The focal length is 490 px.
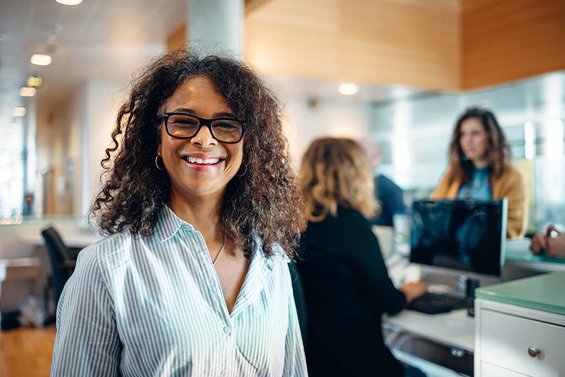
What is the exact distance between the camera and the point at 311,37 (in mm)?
4359

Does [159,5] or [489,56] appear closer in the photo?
[159,5]

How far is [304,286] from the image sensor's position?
1.90m

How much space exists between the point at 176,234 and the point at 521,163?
511cm

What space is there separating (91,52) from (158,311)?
425cm

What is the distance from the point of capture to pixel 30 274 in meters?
5.01

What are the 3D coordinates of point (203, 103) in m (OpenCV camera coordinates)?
(-0.18, -0.19, 1.12)

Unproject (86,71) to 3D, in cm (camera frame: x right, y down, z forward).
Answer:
(-209, -125, 527)

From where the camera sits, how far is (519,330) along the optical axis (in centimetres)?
143

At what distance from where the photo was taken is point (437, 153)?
6.27 metres

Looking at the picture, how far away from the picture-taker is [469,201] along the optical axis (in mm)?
2141

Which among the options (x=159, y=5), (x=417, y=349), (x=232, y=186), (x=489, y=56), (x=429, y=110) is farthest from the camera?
(x=429, y=110)

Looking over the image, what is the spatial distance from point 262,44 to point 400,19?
167cm

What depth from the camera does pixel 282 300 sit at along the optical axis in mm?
1253

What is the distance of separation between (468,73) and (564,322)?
4.47m

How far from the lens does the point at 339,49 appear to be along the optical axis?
14.9ft

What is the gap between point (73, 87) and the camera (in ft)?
18.7

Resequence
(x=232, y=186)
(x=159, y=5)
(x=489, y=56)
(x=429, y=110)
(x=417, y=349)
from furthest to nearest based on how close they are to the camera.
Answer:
(x=429, y=110)
(x=489, y=56)
(x=159, y=5)
(x=417, y=349)
(x=232, y=186)

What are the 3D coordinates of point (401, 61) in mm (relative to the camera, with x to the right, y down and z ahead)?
(1201, -1283, 4988)

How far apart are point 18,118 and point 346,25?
11.7 ft

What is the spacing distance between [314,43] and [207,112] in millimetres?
3500

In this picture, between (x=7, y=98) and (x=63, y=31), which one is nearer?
(x=63, y=31)

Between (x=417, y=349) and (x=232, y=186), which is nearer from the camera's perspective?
(x=232, y=186)
